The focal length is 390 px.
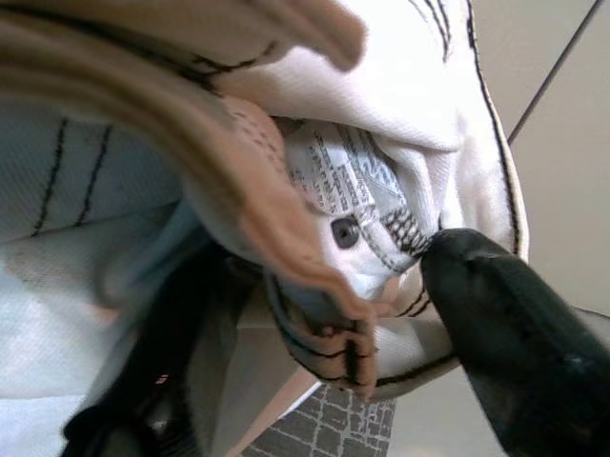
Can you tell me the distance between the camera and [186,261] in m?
0.076

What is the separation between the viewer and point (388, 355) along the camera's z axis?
95mm

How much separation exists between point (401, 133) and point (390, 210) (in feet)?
0.066

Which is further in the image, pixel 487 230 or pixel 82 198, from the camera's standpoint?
pixel 487 230

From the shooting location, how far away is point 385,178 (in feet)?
0.303

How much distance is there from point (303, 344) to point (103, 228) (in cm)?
4.8

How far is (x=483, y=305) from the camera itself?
7.0 cm

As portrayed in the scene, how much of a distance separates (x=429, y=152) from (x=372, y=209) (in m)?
0.020

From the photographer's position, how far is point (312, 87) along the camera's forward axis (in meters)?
0.067

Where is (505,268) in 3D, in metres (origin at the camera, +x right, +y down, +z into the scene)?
(0.037, 0.008, 0.072)

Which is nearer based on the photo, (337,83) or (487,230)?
(337,83)

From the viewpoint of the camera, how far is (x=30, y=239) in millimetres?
79

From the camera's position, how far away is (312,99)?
70 millimetres

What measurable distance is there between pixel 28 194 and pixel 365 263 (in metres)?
0.074

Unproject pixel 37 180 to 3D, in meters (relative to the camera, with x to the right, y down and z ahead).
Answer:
(-0.049, -0.008, 0.070)

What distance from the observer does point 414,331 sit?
0.324 feet

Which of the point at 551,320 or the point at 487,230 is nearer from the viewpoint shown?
the point at 551,320

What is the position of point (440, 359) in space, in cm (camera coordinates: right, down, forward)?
(3.4, 3.4, 9.7)

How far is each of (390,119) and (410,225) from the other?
0.029m

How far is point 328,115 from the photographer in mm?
76

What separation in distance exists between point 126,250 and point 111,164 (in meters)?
0.022
